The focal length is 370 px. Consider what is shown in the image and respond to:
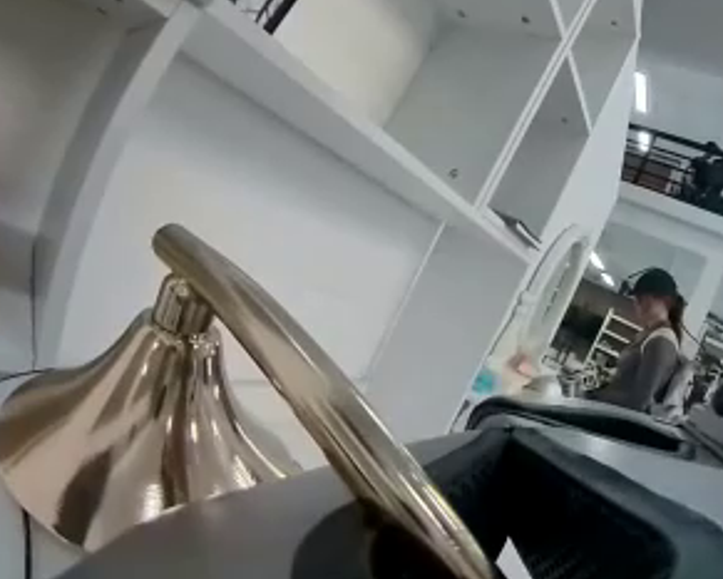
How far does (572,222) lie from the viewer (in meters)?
1.491

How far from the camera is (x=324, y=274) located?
69.1 cm

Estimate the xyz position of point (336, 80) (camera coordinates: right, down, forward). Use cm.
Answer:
(-5.2, -30.4, 52.5)

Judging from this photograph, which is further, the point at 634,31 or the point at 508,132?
the point at 634,31

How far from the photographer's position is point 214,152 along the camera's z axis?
0.476m

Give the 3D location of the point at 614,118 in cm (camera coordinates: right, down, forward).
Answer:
(111.8, -79.8, 132.7)

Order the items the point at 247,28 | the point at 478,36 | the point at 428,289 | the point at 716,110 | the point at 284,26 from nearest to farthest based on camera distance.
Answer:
the point at 247,28 < the point at 284,26 < the point at 478,36 < the point at 428,289 < the point at 716,110

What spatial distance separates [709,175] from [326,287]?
4651 millimetres

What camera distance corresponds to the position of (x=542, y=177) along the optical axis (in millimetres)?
687

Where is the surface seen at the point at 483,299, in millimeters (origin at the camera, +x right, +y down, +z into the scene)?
(250, 24, 760)

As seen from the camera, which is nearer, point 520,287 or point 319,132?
point 319,132

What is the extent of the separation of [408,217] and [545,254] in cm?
92.9

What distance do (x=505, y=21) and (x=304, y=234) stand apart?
0.473m

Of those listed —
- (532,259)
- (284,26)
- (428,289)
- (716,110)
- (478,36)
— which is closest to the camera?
(284,26)

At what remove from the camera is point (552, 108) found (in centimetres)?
62.6

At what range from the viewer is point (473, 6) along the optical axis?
0.481m

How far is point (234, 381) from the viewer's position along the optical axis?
67.0 cm

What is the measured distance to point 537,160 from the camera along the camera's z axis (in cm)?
69.7

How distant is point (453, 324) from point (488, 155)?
1.360 feet

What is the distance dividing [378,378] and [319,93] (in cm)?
72.8

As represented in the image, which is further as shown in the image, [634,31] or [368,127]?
[634,31]

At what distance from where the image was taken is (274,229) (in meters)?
0.587

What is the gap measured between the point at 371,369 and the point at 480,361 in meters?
0.274
